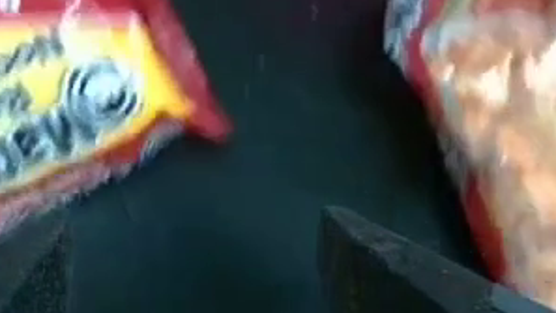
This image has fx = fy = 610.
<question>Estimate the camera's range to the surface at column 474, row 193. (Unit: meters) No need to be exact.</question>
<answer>The surface at column 474, row 193 sits about 0.19 meters away.</answer>
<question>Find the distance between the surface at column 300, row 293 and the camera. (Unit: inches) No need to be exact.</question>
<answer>Estimated at 8 inches.</answer>
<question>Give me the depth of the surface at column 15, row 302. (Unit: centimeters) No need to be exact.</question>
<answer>Approximately 7 centimeters.</answer>
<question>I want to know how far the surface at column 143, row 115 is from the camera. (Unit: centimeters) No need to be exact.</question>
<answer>It's about 18 centimeters away.</answer>
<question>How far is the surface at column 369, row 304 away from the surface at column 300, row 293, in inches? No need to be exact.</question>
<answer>approx 4 inches</answer>
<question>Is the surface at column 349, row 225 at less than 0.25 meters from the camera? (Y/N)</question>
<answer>Y</answer>
